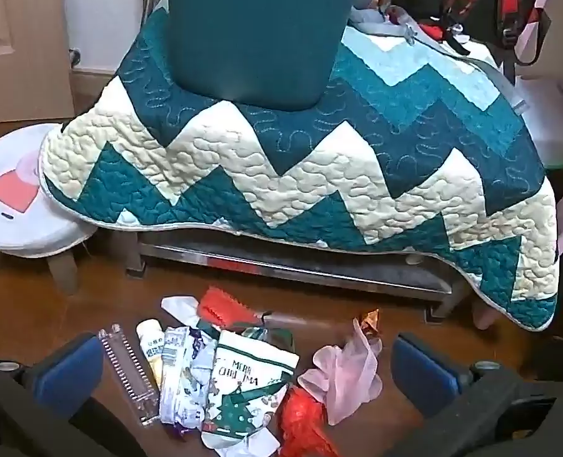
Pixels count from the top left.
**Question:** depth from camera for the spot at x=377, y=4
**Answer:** The camera is 75 cm from the spot at x=377, y=4.

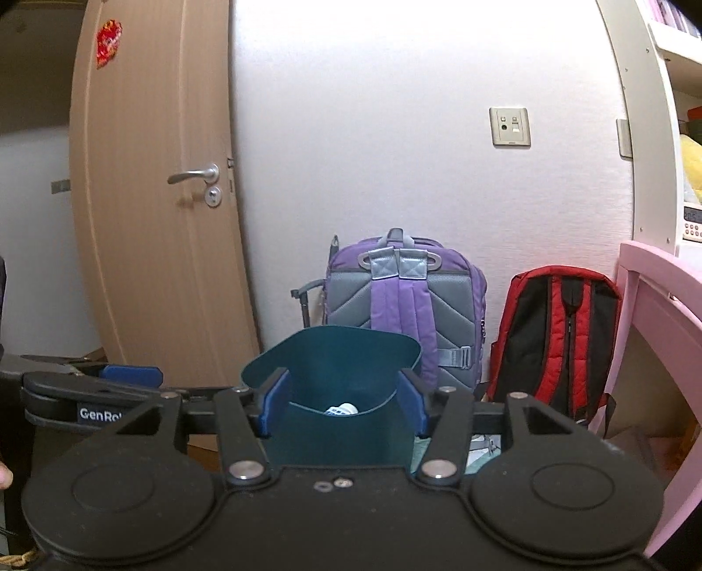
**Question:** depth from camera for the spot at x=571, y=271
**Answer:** The camera is 54 cm from the spot at x=571, y=271.

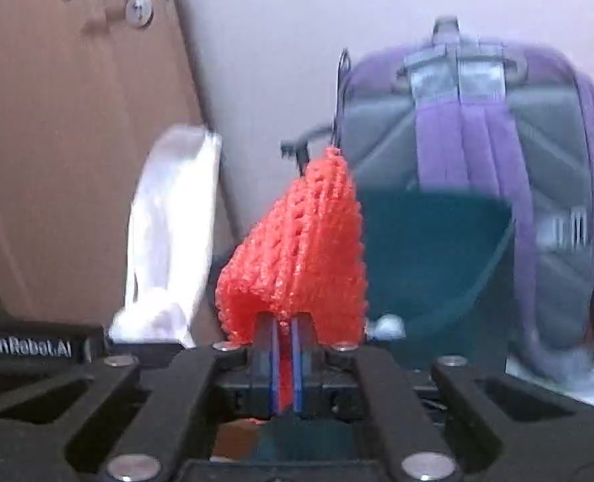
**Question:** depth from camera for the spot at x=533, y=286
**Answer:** The camera is 54 cm from the spot at x=533, y=286.

